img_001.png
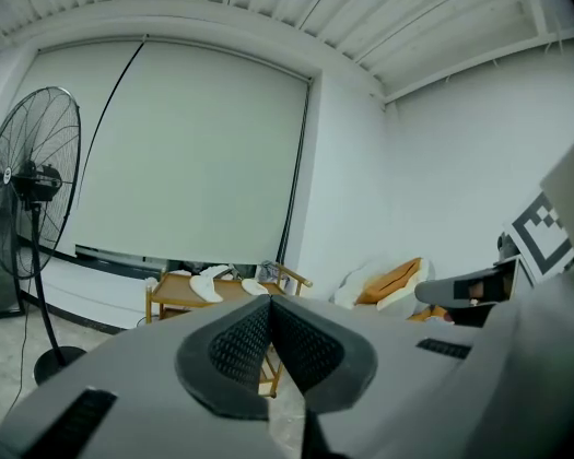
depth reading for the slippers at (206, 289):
68.9 cm
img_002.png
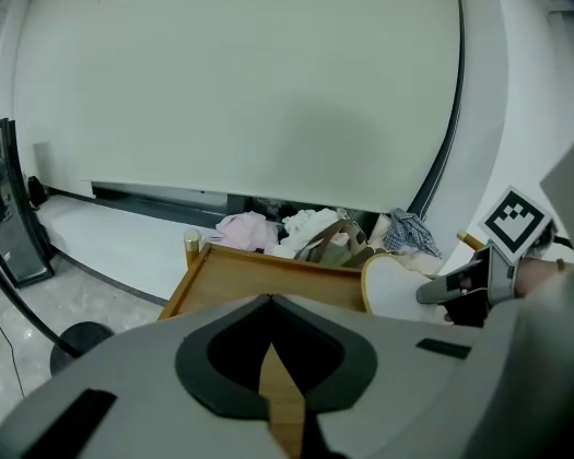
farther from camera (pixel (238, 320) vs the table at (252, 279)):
the table at (252, 279)
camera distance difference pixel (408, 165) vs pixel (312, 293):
36.8 cm
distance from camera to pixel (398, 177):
66.4 cm
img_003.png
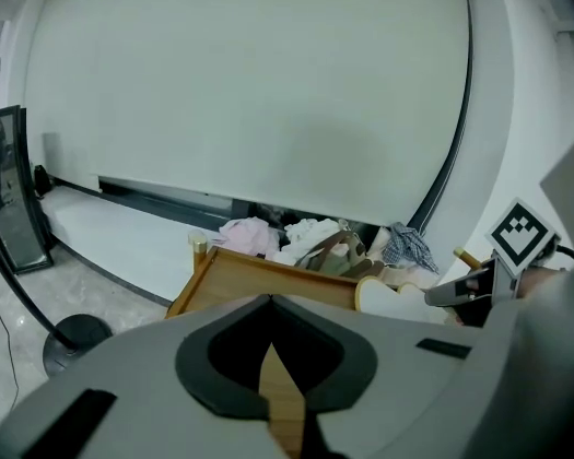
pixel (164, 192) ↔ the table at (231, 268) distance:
90.7 cm
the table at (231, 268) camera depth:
28.0 cm
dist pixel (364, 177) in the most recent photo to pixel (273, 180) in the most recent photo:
37.6 cm
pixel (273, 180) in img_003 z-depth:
61.5 cm
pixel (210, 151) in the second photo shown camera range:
51.2 cm
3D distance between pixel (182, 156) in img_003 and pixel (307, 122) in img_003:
48.9 cm
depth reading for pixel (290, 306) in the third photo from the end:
9.4 cm
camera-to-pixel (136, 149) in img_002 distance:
45.0 cm
